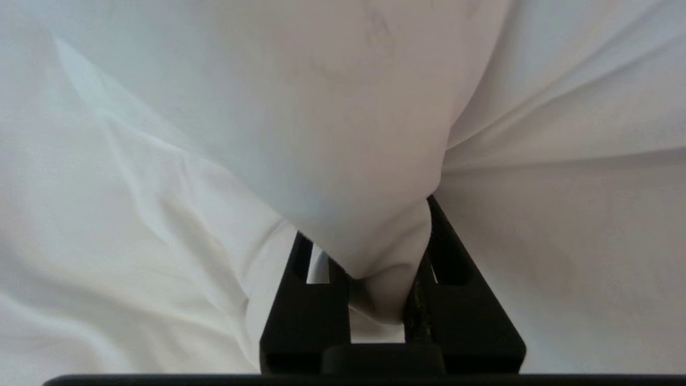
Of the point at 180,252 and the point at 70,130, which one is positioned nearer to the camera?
the point at 70,130

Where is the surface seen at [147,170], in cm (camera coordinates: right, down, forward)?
(-9.0, -1.1, 15.6)

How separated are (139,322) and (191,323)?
25 mm

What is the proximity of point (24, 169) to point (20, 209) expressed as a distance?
1.8 cm

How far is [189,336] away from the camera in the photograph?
0.20m

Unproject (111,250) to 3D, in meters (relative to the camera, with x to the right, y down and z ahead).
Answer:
(-0.113, 0.027, 0.166)

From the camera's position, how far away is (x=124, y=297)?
175mm

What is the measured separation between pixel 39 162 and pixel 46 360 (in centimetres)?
10.1

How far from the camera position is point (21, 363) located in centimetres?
16.8

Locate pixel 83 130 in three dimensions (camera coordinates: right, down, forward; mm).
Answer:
(-111, -27, 145)

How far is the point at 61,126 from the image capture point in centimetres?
14.4

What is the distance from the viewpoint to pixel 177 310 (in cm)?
18.6

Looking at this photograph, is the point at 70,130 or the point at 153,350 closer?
the point at 70,130

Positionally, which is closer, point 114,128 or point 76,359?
point 114,128

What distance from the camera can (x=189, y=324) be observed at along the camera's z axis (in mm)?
192

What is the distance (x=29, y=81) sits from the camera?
0.456 ft

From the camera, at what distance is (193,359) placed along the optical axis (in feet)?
0.65

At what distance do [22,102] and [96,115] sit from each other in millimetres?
29

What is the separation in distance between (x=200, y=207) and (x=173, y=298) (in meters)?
0.06

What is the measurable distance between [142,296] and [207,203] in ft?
0.21

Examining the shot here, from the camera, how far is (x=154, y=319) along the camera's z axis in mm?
184
